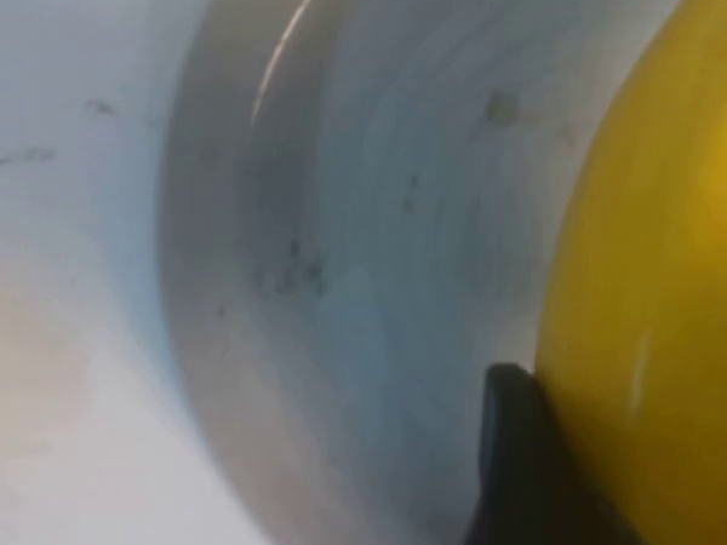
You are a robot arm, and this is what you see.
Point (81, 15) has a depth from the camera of 16.8 cm.
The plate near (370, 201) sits 16.9 cm from the camera.
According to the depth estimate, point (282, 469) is 18.0 cm from the camera.
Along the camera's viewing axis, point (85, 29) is 16.8 cm out.
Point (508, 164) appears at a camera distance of 16.7 cm.
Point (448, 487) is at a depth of 18.0 cm.
